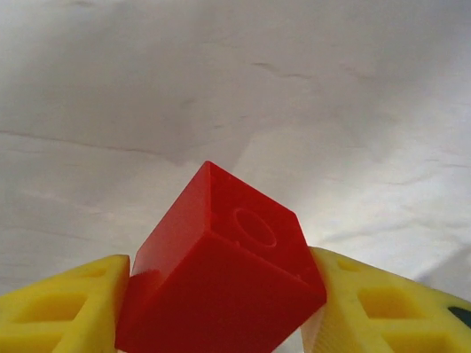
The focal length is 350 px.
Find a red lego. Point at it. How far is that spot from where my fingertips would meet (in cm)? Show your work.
Where the fingertips would meet: at (215, 273), depth ≈ 9.3 cm
Red lego: at (226, 281), depth ≈ 7.0 cm
Ahead = object depth - fingertip depth = 7.0 - 9.3 = -2.3 cm
Right of the fingertips ≈ 0.2 cm
Down from the fingertips ≈ -0.7 cm
Straight-line distance = √(ahead² + right² + down²) = √((-2.3)² + 0.2² + (-0.7)²) = 2.4 cm
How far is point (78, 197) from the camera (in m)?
0.134
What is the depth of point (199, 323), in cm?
7.4
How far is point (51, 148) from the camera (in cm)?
12.6
